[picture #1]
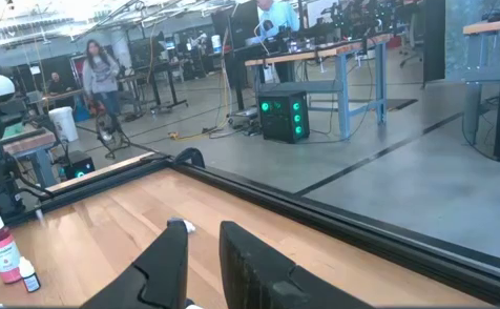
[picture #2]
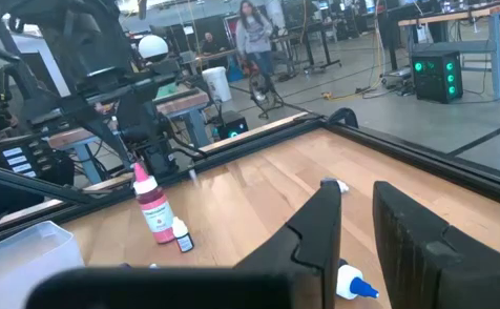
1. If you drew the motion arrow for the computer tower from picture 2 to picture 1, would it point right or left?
Left.
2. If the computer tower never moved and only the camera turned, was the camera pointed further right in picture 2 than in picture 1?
No.
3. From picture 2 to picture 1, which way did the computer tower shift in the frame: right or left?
Left.
